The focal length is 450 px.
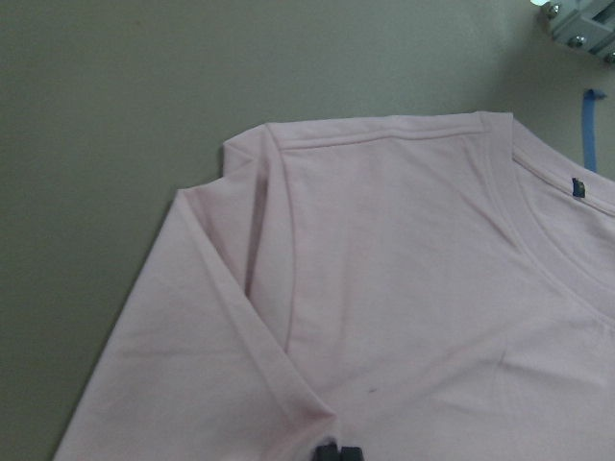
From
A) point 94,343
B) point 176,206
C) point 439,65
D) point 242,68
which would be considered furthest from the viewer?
point 439,65

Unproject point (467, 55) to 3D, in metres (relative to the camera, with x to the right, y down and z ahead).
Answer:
(0.099, -0.111, 0.278)

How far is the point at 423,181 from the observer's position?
24.0cm

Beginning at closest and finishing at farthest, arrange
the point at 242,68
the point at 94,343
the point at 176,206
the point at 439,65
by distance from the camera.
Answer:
the point at 94,343 → the point at 176,206 → the point at 242,68 → the point at 439,65

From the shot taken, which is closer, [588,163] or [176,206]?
[176,206]

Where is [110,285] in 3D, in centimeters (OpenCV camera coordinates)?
(-8.0, 2.1, 18.0)

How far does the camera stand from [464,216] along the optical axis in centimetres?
24.1

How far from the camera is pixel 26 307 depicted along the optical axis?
0.168 meters

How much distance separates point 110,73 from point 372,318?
6.52 inches

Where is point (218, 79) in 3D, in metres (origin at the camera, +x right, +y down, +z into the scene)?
(-0.044, -0.076, 0.221)

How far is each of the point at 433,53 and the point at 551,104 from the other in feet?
0.283

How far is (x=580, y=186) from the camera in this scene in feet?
0.892

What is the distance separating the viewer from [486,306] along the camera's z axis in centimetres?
22.8

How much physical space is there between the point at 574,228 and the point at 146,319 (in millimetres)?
239

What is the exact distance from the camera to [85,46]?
0.675 ft

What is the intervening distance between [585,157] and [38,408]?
1.051ft

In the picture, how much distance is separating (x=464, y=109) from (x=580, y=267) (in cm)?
11.3

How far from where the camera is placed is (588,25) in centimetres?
28.2

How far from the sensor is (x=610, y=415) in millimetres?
231

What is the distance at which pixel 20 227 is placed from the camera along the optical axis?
176 mm

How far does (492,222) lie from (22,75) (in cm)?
24.0

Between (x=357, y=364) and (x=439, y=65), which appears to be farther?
(x=439, y=65)
